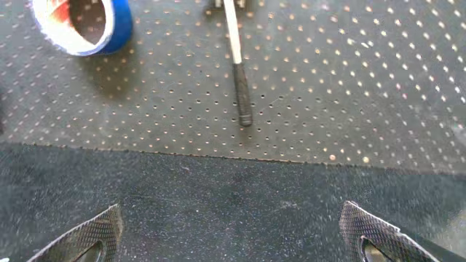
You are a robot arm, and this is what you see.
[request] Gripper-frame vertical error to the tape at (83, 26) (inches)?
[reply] up 2.0in
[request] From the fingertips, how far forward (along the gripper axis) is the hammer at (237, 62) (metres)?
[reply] 0.244m
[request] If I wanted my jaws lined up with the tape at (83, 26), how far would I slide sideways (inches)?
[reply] left 7.8in
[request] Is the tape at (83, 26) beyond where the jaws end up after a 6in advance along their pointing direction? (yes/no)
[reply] yes
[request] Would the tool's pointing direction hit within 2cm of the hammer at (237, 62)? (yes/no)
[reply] yes
